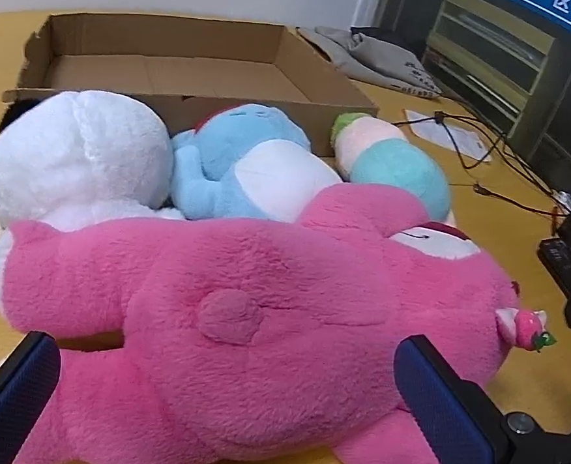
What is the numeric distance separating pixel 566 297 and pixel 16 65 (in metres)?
0.944

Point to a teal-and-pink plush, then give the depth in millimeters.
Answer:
(399, 163), 371 millimeters

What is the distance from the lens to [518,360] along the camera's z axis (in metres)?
0.354

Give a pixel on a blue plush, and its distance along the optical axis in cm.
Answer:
[249, 163], 31.5 cm

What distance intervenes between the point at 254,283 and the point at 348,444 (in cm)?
12.8

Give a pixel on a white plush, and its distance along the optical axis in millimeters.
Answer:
(80, 163), 236 millimeters

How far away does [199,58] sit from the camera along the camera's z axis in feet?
2.161

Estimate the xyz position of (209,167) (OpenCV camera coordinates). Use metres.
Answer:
(-0.064, -0.055, 0.329)

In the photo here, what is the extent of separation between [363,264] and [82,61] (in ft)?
1.859

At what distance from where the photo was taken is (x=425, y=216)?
32.0 centimetres

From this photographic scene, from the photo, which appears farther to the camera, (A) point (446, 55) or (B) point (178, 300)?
(A) point (446, 55)

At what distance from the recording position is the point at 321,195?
0.299 metres

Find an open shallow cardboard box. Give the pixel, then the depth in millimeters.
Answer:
(171, 72), 588 millimeters

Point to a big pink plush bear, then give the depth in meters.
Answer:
[256,319], 0.183 meters

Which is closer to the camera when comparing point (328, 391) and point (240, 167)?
point (328, 391)

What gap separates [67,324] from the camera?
7.80 inches

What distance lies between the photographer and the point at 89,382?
184 mm

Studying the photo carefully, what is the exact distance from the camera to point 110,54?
0.583 meters

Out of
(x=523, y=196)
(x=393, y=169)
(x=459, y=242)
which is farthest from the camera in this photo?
(x=523, y=196)

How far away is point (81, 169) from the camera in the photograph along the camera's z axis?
235 millimetres

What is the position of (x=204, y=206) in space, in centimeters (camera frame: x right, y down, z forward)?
(-6.2, -2.0, 30.5)

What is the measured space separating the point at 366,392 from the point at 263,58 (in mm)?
666
